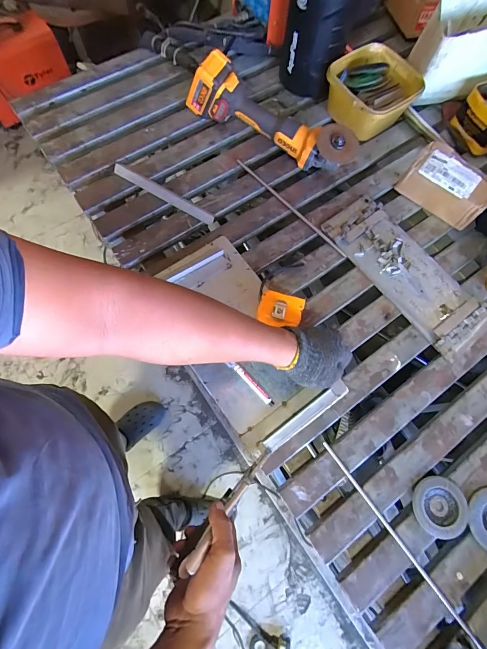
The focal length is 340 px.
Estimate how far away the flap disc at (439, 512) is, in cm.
53.5
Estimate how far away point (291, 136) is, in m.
0.644
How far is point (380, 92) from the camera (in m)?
0.694
